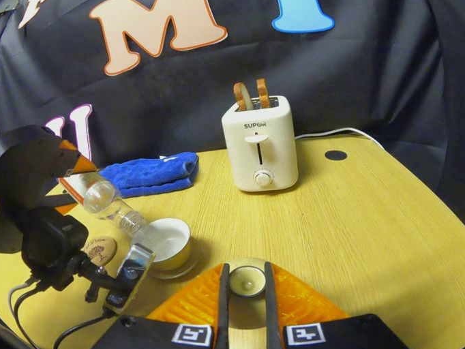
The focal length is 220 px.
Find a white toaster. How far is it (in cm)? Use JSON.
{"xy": [258, 129], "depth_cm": 35.2}
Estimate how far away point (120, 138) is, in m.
0.671
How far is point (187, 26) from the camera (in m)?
0.457
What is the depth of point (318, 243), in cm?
27.8
